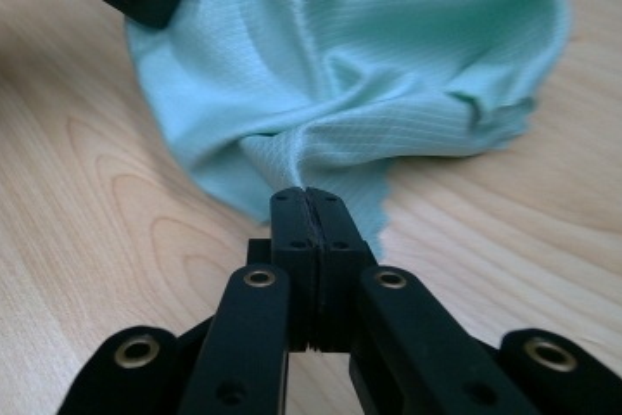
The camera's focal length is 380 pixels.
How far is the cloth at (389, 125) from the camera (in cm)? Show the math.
Real size ≈ 15.3 cm
Endpoints: (159, 125), (526, 125)
Size in pixels = 526 - 159 = 367 px
Distance from the camera = focal length · real size / size in pixels = 380 · 15.3 / 367 = 15.8 cm
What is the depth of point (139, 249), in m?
0.139
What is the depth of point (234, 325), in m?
0.059
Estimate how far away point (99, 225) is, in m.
0.145
